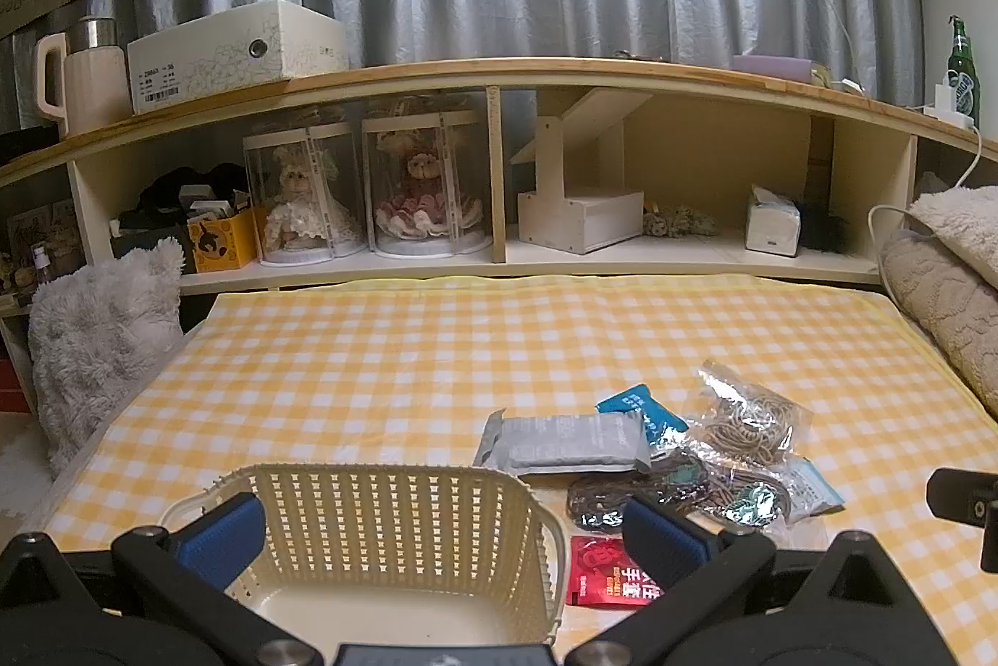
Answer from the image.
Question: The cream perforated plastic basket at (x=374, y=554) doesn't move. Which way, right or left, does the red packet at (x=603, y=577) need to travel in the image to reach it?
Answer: Left.

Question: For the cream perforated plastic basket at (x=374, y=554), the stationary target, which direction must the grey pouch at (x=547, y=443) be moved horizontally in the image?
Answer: Left.

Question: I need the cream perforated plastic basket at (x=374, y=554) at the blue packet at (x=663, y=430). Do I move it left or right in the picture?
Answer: Right.

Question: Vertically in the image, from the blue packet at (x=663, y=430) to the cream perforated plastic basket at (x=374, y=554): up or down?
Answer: Down.

